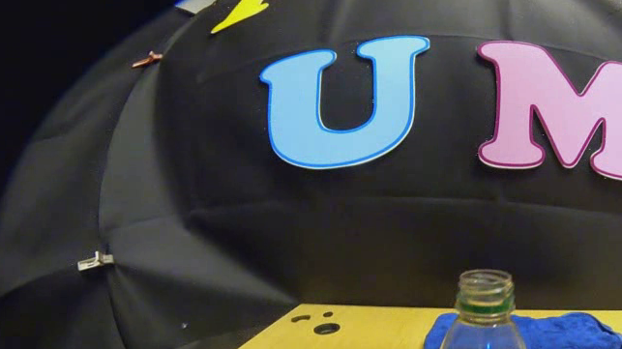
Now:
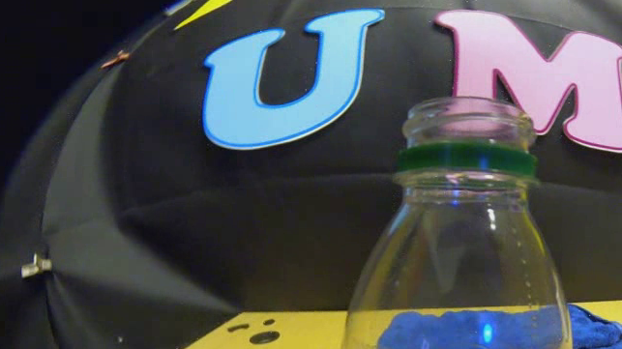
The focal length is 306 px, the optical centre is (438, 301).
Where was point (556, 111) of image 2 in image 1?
[585, 145]
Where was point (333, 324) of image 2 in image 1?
[389, 318]
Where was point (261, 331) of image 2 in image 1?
[323, 322]
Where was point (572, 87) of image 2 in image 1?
[600, 121]
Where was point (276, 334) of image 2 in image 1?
[336, 326]
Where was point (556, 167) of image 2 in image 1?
[582, 195]
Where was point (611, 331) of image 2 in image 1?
[614, 340]
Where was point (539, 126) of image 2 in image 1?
[569, 159]
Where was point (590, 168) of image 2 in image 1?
[612, 196]
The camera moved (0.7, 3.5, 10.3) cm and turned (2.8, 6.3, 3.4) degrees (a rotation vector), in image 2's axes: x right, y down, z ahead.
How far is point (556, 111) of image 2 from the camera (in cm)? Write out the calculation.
Same point in image 1: (585, 145)
Lens distortion: too large to triangulate
Depth ~ 37.4 cm
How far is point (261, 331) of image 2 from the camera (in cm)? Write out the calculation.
Same point in image 1: (323, 322)
Lens distortion: too large to triangulate
Depth ~ 45.1 cm
